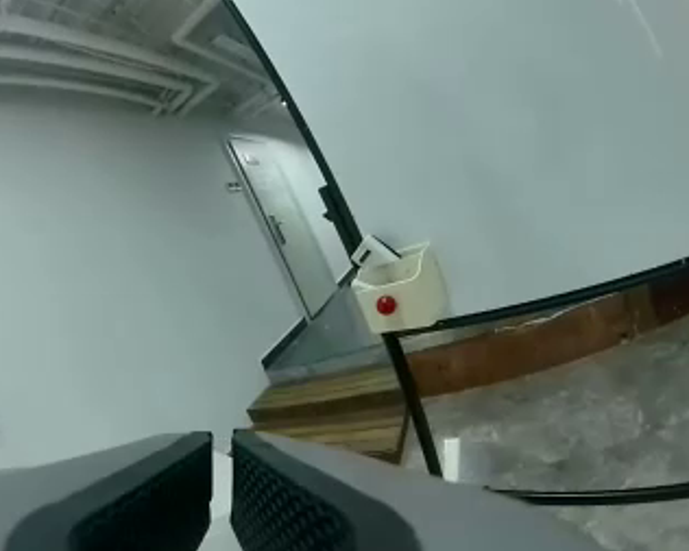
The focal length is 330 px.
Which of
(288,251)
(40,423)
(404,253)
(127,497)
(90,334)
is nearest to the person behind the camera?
(127,497)

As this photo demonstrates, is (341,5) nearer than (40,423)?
Yes

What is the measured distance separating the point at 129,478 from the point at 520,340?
6.202 ft

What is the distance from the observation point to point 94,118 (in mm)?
1592

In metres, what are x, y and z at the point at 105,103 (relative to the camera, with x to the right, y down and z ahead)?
(-1.573, -1.249, 1.713)

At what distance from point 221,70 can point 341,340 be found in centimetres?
255.7

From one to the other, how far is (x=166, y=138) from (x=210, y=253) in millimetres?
1033

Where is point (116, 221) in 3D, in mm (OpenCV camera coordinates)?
(-1272, -320, 1551)

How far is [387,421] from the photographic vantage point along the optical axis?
5.448 feet

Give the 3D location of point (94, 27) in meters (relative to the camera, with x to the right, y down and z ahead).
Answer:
(-1.421, -1.622, 1.349)

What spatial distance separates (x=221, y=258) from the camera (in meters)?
2.34

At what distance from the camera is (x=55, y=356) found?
1.01m

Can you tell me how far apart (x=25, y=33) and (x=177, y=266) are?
62.65 inches

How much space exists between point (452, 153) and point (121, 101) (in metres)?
2.47

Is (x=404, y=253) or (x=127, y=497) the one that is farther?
(x=404, y=253)

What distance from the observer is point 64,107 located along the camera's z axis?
4.537 ft

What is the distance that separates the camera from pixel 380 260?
1.957 feet

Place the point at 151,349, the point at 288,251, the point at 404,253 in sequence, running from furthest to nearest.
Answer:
the point at 288,251, the point at 151,349, the point at 404,253

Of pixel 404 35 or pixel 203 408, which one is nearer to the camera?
pixel 404 35

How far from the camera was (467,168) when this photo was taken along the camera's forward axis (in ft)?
1.72

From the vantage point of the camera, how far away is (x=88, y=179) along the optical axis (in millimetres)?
1434

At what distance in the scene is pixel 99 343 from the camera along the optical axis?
4.058ft

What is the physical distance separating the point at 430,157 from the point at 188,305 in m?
1.76
